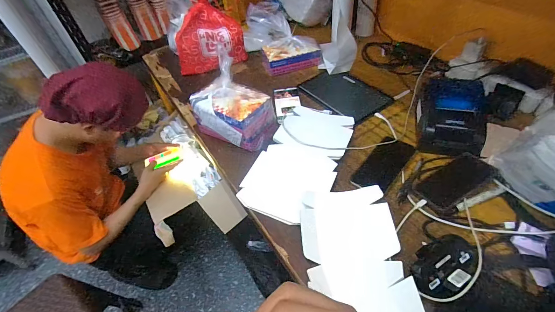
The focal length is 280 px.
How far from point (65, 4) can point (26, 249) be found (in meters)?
1.324

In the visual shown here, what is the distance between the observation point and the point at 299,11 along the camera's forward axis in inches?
42.42

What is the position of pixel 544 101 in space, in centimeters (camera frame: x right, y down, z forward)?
(62.4, -12.8, 66.0)

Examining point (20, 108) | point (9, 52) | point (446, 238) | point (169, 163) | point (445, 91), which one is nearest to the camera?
point (446, 238)

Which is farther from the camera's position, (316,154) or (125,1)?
(125,1)

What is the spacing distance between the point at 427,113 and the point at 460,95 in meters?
0.081

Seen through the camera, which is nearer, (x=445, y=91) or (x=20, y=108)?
(x=445, y=91)

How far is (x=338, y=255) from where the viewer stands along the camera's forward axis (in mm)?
509

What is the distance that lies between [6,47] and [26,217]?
2.912 feet

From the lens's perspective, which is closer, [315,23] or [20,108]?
[315,23]

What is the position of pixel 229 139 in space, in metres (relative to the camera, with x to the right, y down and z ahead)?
(-0.120, -0.042, 0.704)

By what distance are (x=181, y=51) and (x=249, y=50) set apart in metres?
0.267

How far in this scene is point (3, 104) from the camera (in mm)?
1352

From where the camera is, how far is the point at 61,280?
0.871m

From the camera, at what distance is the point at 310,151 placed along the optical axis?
670 millimetres

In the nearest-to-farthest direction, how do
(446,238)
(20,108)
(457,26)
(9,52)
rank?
(446,238), (457,26), (9,52), (20,108)

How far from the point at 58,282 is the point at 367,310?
3.042ft

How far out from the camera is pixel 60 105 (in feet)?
2.403

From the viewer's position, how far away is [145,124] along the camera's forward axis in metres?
1.749

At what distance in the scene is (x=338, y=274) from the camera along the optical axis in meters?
0.491

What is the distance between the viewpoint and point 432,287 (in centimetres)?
43.7

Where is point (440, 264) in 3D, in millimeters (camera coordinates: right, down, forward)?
(260, 174, 451)

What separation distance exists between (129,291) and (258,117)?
107.2 centimetres
